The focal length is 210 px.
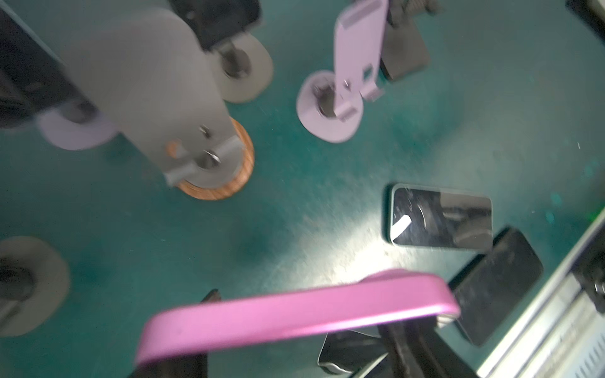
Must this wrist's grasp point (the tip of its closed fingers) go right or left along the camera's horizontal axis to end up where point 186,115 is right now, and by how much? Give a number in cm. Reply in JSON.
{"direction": "left", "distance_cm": 7.8}

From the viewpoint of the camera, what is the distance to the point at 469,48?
0.32 m

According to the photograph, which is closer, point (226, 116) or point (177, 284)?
point (226, 116)

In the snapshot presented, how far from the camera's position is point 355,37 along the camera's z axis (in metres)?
0.17

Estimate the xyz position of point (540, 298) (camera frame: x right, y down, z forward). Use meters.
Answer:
(0.330, 0.146, 0.288)

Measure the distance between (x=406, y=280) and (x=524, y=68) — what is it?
459 millimetres

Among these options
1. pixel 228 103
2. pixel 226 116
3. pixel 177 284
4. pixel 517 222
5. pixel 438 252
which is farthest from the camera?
pixel 517 222

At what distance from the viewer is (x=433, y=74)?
301 mm

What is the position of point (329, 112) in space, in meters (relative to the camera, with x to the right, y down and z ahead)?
(0.037, -0.082, 0.263)

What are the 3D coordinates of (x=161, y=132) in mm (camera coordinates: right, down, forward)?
(-95, -33, 147)

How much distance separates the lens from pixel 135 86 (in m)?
0.12

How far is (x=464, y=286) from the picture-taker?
266 millimetres

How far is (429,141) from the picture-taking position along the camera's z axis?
0.949 ft

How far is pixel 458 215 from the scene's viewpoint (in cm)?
27.7

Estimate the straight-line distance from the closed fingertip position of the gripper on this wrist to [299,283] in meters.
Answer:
0.16

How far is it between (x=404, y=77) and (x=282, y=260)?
10.97 inches

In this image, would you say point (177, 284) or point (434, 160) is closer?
point (177, 284)

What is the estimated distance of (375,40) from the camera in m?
0.19

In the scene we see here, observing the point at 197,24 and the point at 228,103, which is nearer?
the point at 197,24

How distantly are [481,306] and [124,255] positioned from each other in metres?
0.42

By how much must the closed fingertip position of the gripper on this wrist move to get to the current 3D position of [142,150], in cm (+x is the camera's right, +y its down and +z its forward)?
(-10.7, -7.2, 5.3)

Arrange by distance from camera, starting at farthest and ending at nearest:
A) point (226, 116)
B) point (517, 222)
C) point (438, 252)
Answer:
point (517, 222), point (438, 252), point (226, 116)

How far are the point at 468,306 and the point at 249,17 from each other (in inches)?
15.30

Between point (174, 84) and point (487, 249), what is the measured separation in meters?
0.38

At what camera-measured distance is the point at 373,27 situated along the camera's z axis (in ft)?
0.58

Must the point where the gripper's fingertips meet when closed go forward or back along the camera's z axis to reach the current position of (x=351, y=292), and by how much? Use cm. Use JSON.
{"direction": "back", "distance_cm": 4.0}

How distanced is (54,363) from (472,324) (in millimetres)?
455
